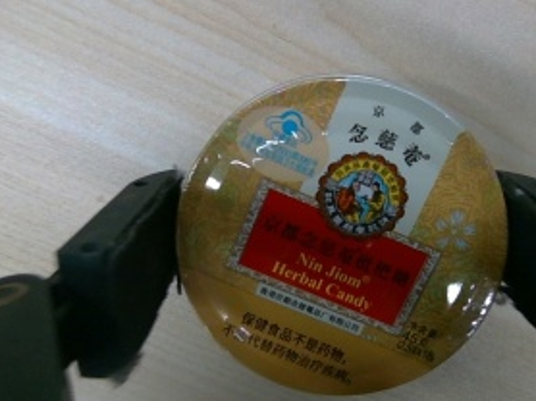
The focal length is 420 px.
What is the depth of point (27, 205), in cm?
11.3
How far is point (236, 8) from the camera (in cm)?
10.4
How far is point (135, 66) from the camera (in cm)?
10.7
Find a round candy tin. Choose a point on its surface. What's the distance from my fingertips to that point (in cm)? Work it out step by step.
Where the fingertips would meet: at (331, 193), depth ≈ 11.2 cm
Round candy tin: at (342, 228), depth ≈ 7.6 cm
Ahead = object depth - fingertip depth = 7.6 - 11.2 = -3.6 cm
Right of the fingertips ≈ -0.1 cm
Down from the fingertips ≈ 0.4 cm
Straight-line distance = √(ahead² + right² + down²) = √((-3.6)² + (-0.1)² + 0.4²) = 3.6 cm
